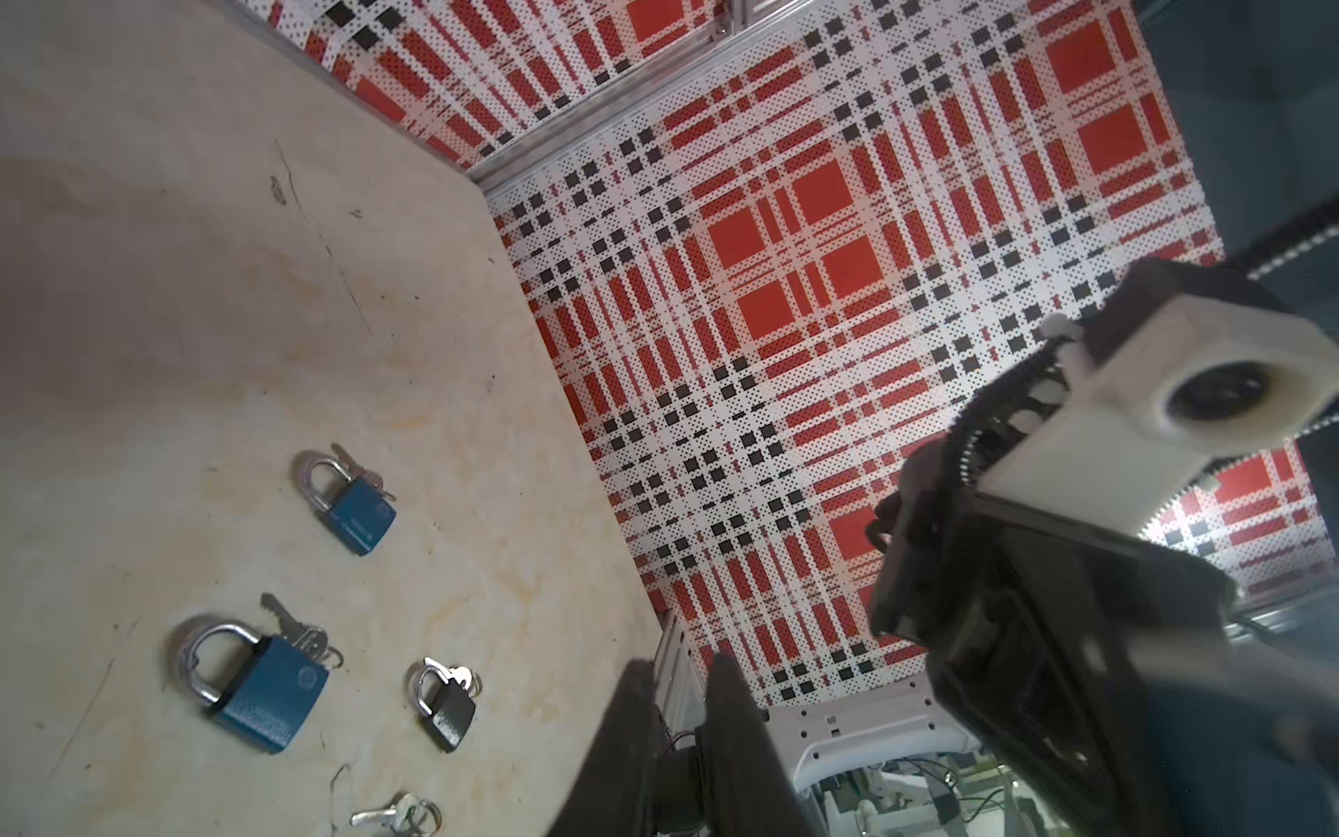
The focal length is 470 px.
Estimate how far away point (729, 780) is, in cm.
6.3
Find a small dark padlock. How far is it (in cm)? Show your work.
Position in the image: (448, 710)
Edge pixels: (413, 682), (467, 729)
Span in pixels = sqrt((467 - 413)^2 + (729 - 682)^2) = 72 px
Real span ≈ 4.8 cm
Distance = focal length * real span / span in pixels = 470 * 4.8 / 72 = 31.3 cm
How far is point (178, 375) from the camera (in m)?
0.246
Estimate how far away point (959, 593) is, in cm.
16.5
